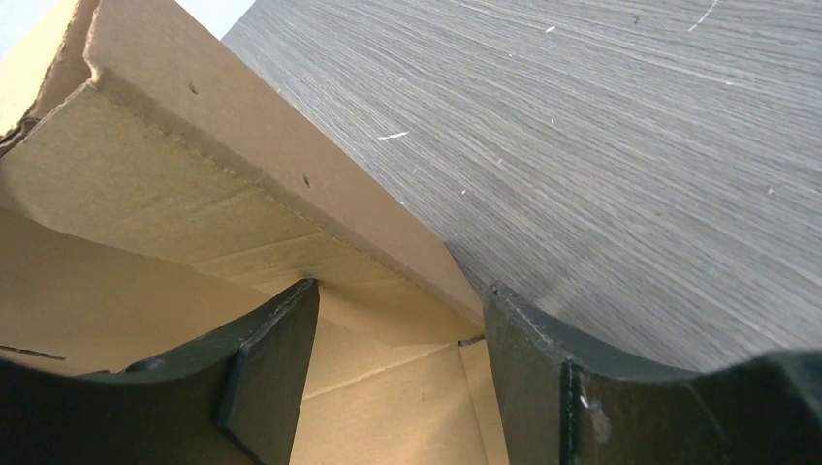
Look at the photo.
Is the gripper located right or left of the box at (x=186, y=201) in the camera view?
[1] left [2] right
-> 2
In the camera image, which side of the gripper is the cardboard at (x=167, y=164) on: left or right?
[1] right [2] left
-> 2
